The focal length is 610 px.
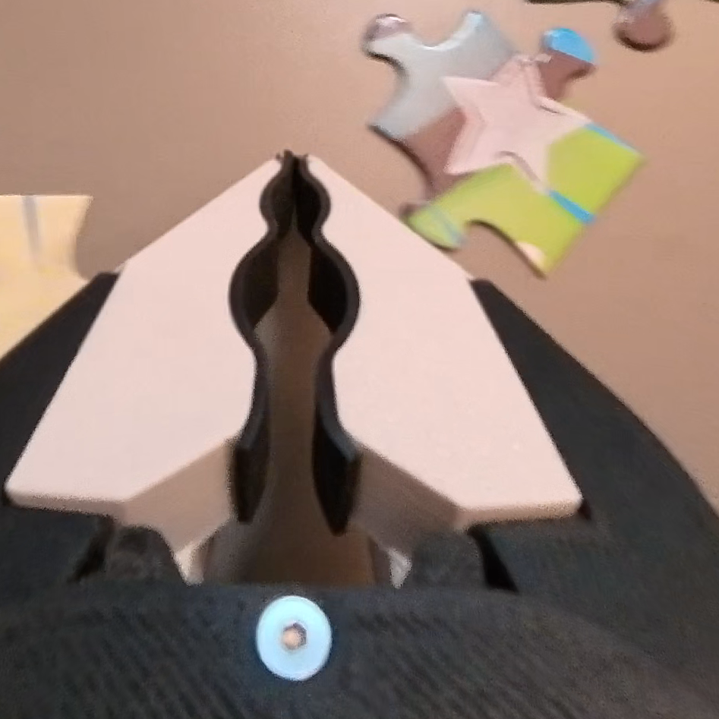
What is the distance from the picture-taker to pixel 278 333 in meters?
0.15

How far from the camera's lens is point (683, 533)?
2.80 inches

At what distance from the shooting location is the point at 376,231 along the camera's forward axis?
10.4 cm

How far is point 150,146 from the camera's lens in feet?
0.47

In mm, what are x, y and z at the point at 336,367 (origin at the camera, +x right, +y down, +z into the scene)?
(-3, 0, 82)

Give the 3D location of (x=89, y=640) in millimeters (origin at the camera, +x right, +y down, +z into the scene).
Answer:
(-22, 22, 54)

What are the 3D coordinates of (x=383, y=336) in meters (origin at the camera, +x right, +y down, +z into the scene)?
(0.003, -0.004, 0.087)

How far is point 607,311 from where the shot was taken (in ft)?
0.53

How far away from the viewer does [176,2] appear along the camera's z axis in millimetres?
139

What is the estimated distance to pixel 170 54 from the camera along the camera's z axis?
5.52 inches

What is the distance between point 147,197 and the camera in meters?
0.14

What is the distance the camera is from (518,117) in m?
0.15
